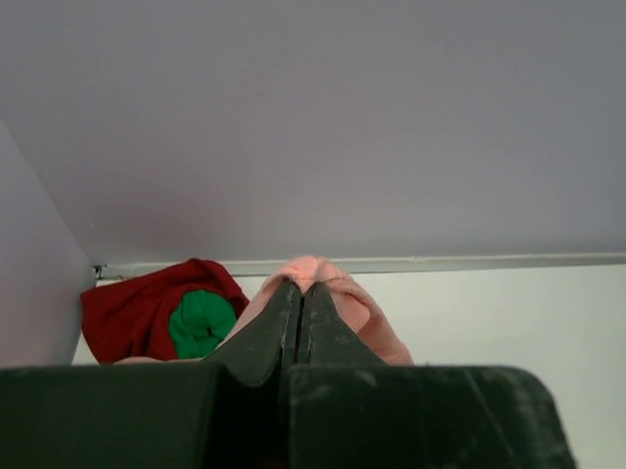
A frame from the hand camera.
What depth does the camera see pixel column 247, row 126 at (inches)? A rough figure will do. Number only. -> 24
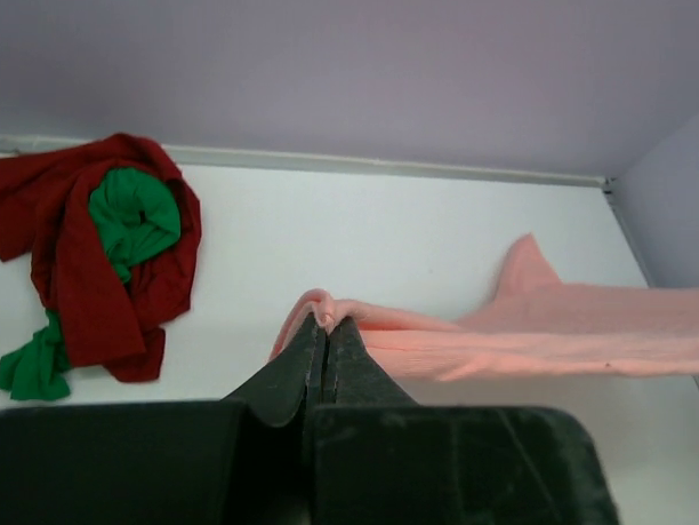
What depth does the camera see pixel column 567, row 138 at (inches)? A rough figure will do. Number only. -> 33
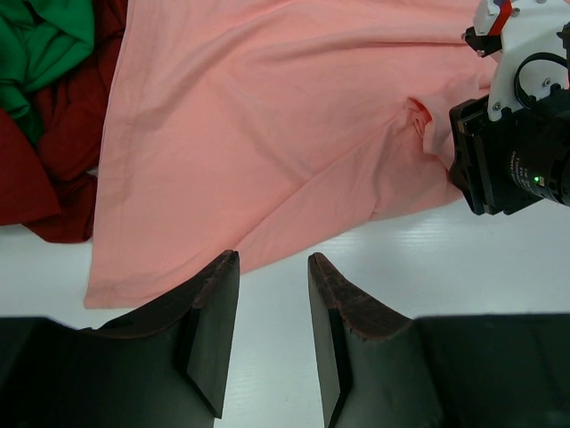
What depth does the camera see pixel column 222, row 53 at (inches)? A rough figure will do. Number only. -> 15
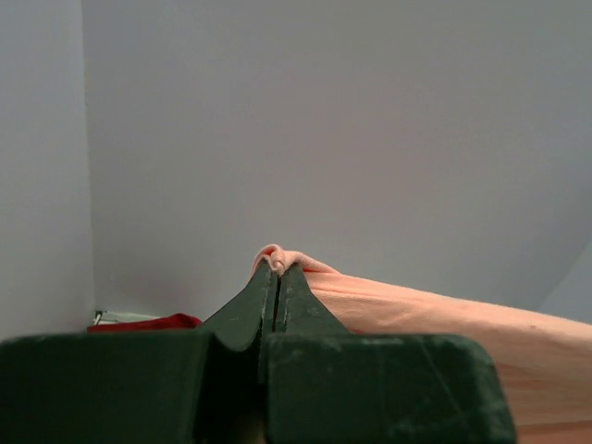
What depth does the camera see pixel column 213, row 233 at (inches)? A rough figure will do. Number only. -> 32
